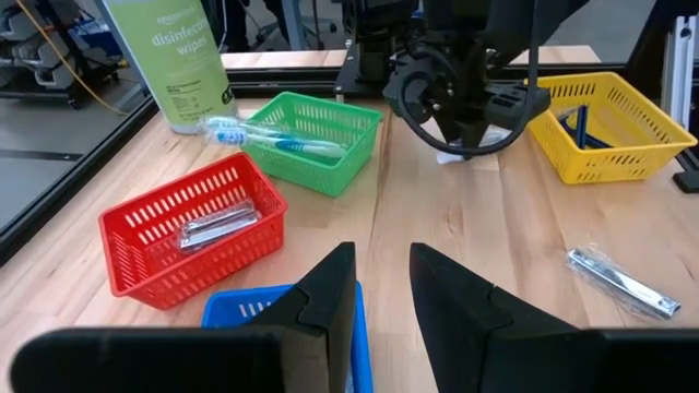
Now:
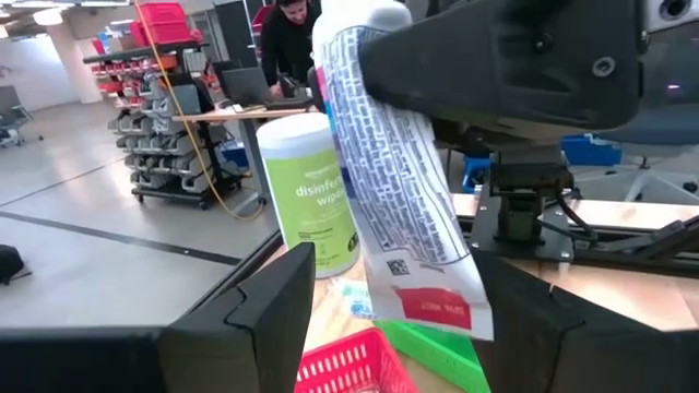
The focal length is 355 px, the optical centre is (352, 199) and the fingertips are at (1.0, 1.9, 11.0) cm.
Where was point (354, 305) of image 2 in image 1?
[220, 133]
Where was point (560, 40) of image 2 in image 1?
out of view
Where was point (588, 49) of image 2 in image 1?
out of view
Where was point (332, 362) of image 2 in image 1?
[208, 185]
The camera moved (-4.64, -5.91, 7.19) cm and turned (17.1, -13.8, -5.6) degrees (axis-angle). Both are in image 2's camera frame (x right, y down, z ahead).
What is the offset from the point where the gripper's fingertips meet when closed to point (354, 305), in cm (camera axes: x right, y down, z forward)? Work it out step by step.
Same point in image 1: (220, 133)
Lens distortion: small
Without the rotation = (220, 133) rotated by (-17.1, 13.8, 5.6) degrees = (314, 233)
Disparity in y = 233 - 305 = -72 px
Pixels from centre = 233 - 199 = 34 px
Depth = (focal length × move down - pixels from centre × move ahead) / disparity = (355 × (-5.91) - 34 × 7.19) / (-72) = (-2098.05 - 244.46) / (-72) = -2342.51 / (-72) = 32.5 cm
Right of the camera = (x - centre x) × depth / focal length = (354 - 352) × 32.5 / 355 = 0.2 cm
Down from the camera = (y - centre y) × depth / focal length = (305 - 199) × 32.5 / 355 = 9.7 cm
From the fingertips = (right, down, depth) - fingertips = (0.2, 9.7, 32.5) - (1.0, 1.9, 11.0) = (-0.8, 7.8, 21.5) cm
Is that point where the fingertips would close? no
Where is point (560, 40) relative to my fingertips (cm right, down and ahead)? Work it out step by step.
Same point in image 1: out of view, so can't triangulate
Estimated depth ≈ 10.1 cm
Right of the camera = (x - centre x) × depth / focal length = (560 - 352) × 10.1 / 355 = 5.9 cm
Down from the camera = (y - centre y) × depth / focal length = (40 - 199) × 10.1 / 355 = -4.5 cm
From the fingertips = (right, down, depth) - fingertips = (5.9, -4.5, 10.1) - (1.0, 1.9, 11.0) = (4.9, -6.4, -0.9) cm
Is that point where the fingertips would close? no
